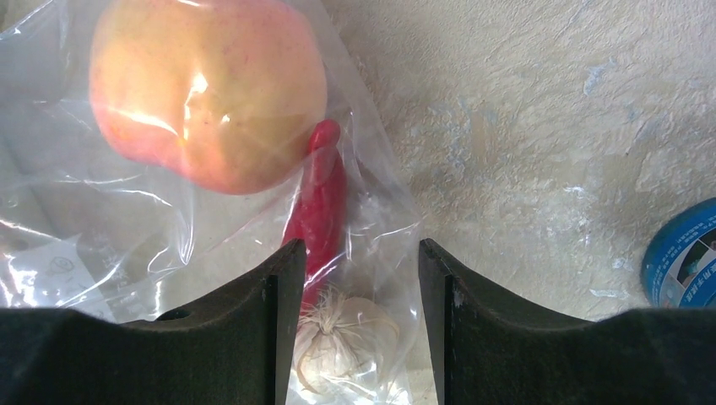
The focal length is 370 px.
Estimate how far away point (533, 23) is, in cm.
12.9
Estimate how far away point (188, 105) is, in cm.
10.7
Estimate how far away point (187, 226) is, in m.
0.210
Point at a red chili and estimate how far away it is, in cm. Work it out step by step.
Location: (317, 219)
Edge pixels: (293, 208), (344, 222)
Size in the image = sqrt((344 - 293)**2 + (222 - 208)**2) = 53 px
True size ~ 2.4 cm
Depth = focal length * true size / size in the image = 370 * 2.4 / 53 = 16.8 cm
